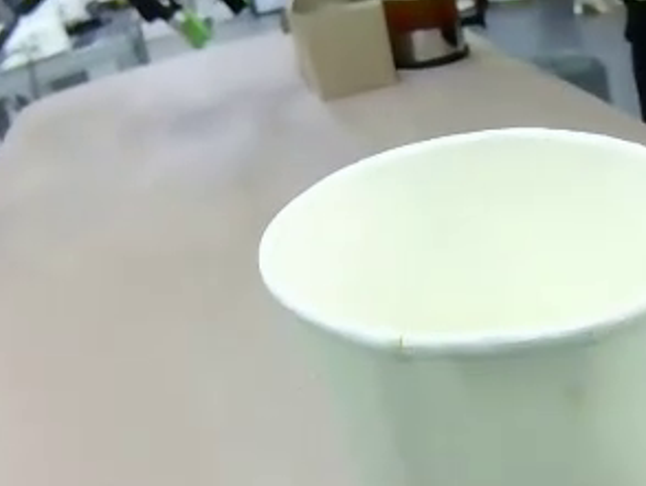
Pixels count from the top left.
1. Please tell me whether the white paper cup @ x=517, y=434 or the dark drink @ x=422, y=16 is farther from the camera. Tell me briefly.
The dark drink sits farther back.
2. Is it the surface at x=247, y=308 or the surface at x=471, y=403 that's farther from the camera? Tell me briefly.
The surface at x=247, y=308 is further away.
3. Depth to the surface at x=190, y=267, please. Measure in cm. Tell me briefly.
53.2 centimetres.
